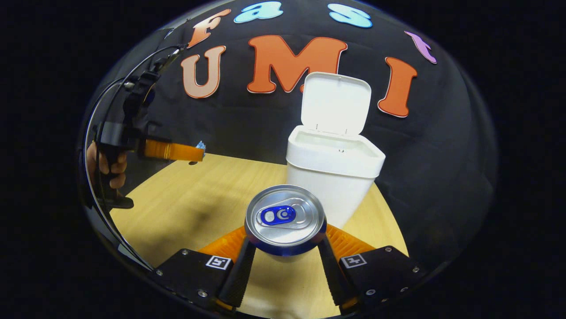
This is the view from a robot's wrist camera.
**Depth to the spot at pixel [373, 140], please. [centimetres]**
51.2

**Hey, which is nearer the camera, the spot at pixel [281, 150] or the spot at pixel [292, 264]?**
spot at pixel [292, 264]

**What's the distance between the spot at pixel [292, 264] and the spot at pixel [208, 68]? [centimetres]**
84.3

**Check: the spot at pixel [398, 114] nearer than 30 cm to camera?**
No.

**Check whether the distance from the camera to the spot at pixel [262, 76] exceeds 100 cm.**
No.

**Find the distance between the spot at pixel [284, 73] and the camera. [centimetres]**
40.1

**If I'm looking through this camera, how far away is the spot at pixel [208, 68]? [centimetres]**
40.8

